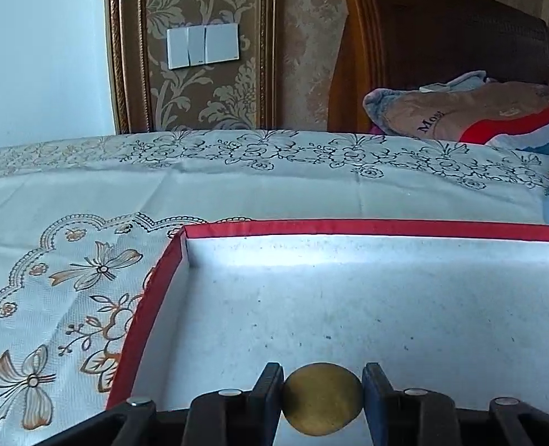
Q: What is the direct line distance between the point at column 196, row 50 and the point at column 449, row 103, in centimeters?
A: 69
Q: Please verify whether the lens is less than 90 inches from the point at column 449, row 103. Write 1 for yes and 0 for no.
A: 1
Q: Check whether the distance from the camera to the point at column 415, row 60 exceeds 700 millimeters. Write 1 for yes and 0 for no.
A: 1
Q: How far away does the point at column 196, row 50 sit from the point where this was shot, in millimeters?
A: 870
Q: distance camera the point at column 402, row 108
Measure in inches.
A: 41
